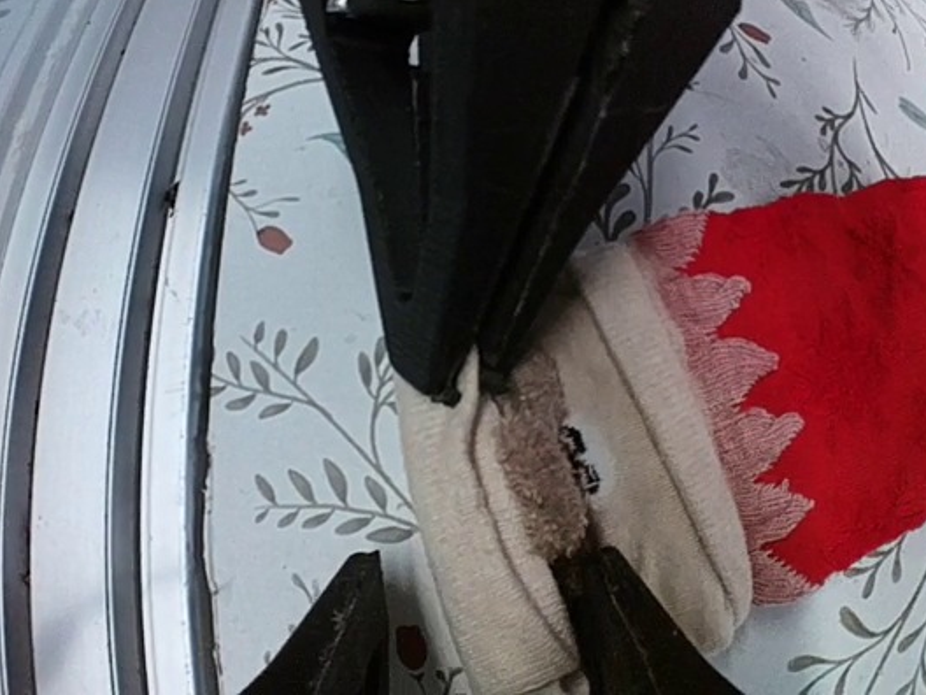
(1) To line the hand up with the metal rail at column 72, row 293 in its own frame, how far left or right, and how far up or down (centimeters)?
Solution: Left: 9.4 cm and up: 3.2 cm.
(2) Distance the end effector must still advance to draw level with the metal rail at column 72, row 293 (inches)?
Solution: Roughly 1.6 in.
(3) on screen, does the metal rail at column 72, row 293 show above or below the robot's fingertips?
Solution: Above.
